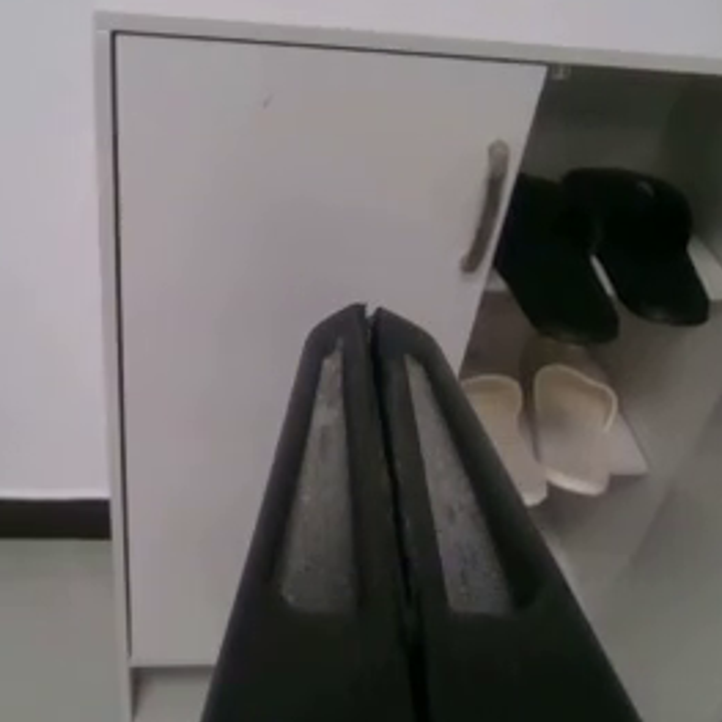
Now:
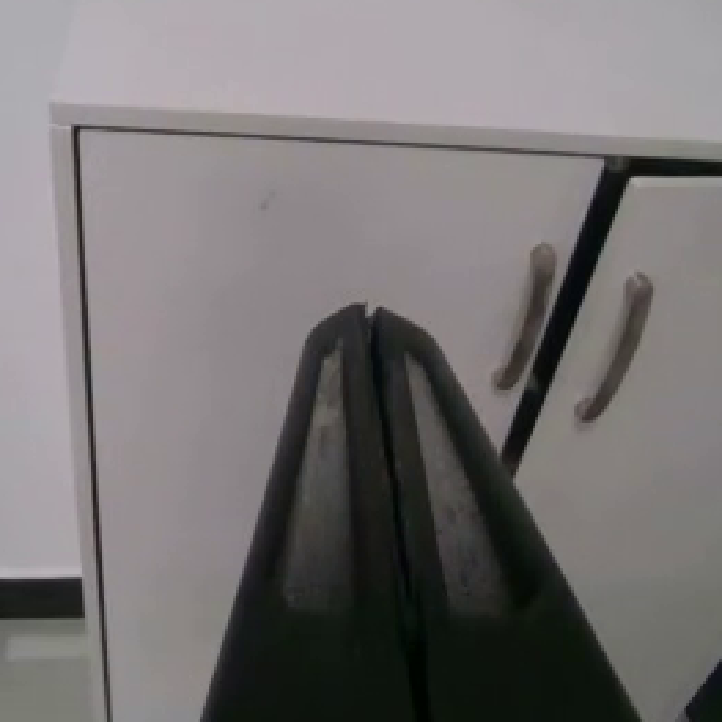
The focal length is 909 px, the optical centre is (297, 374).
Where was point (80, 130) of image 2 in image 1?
[117, 35]
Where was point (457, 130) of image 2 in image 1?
[424, 38]
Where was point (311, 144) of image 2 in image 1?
[306, 48]
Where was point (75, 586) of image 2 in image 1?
[103, 512]
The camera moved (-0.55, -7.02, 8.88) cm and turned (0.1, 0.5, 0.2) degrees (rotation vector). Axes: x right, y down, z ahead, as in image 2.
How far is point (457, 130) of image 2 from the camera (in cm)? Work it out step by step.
In image 1: (424, 38)
Lens distortion: small
Corrected for the turn = (424, 38) rotated by (-0.1, -0.5, -0.2) degrees = (415, 40)
Shift in y = 40 - 130 = -90 px
Pixels from centre = 40 - 374 = -334 px
Depth = (focal length × move down - pixels from centre × move ahead) / shift = (909 × (-7.02) - (-334) × 8.88) / (-90) = (-6381.18 - (-2965.92)) / (-90) = -3415.26 / (-90) = 37.9 cm
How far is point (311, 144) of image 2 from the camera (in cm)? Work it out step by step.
In image 1: (306, 48)
Lens distortion: small
Corrected for the turn = (306, 48) rotated by (-0.1, -0.5, -0.2) degrees = (297, 50)
Shift in y = 50 - 144 = -94 px
Pixels from centre = 50 - 374 = -324 px
Depth = (focal length × move down - pixels from centre × move ahead) / shift = (909 × (-7.02) - (-324) × 8.88) / (-94) = (-6381.18 - (-2877.12)) / (-94) = -3504.06 / (-94) = 37.3 cm
